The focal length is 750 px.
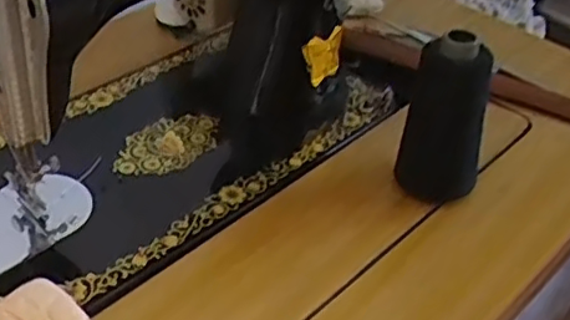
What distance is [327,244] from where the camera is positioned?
19.52 inches

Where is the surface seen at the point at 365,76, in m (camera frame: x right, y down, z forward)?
(0.070, -0.072, 0.649)

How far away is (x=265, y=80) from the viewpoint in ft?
1.929

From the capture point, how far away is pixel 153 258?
18.20 inches

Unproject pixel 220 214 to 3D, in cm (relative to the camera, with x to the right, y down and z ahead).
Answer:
(-4.3, 3.6, 49.5)

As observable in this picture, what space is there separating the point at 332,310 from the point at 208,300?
75 millimetres

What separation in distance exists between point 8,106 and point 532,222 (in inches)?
13.44

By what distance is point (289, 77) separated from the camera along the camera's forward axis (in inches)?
22.95

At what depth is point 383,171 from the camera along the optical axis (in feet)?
1.793

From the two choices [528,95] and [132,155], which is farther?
[528,95]

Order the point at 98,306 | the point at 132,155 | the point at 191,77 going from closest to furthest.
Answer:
the point at 98,306 < the point at 132,155 < the point at 191,77

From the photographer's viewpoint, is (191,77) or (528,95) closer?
(528,95)

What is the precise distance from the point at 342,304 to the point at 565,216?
183mm

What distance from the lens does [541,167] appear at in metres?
0.548

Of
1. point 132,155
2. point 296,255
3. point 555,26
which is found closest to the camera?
point 296,255

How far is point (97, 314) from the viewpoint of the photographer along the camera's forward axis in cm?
42.4

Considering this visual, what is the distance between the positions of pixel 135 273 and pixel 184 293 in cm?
3.4

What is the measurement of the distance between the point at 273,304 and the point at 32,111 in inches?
7.19

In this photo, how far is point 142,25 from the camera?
67.3 centimetres

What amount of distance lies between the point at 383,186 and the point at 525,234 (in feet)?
0.329

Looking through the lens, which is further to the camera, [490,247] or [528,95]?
[528,95]

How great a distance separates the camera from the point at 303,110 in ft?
2.024

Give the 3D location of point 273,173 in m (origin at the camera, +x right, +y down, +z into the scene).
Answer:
(-0.009, 0.010, 0.536)
